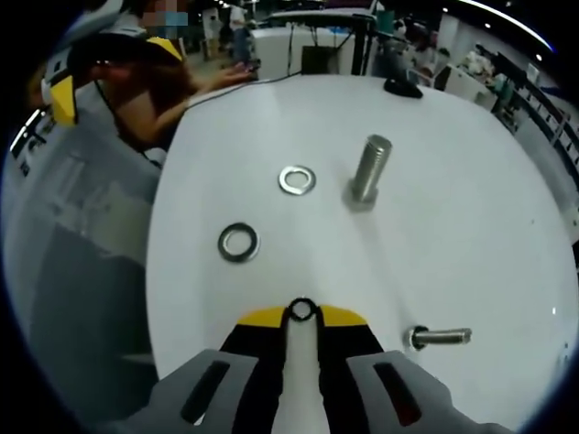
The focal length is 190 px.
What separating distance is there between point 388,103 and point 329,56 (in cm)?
186.9

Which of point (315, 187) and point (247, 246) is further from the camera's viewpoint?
point (315, 187)

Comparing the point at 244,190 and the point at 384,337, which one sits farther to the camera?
the point at 244,190

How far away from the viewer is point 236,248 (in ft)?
0.504

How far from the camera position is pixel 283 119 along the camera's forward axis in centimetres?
25.1

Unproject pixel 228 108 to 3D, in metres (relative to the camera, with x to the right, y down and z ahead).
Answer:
(-0.106, -0.187, 0.286)

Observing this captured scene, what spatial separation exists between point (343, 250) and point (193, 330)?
13.5 cm

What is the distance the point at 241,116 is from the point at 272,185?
15.8cm

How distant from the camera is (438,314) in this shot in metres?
0.110

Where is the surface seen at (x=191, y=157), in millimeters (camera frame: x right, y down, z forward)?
(-127, -78, 222)

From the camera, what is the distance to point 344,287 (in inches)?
5.20

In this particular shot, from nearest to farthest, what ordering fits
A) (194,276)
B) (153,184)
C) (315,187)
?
(194,276) → (315,187) → (153,184)

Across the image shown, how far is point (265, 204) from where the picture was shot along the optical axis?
175 mm

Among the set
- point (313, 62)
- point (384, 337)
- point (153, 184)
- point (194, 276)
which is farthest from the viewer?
point (313, 62)

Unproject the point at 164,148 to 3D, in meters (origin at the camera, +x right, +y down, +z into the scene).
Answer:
(-0.384, -0.211, 0.480)

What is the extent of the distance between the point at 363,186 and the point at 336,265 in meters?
0.067

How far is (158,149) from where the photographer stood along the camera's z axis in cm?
45.8

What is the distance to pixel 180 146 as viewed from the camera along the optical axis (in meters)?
0.238

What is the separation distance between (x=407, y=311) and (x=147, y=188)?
0.308 metres

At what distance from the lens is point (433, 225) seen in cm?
15.4

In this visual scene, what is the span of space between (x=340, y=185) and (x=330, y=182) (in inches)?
0.40

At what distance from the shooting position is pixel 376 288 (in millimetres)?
129

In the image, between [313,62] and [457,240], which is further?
[313,62]
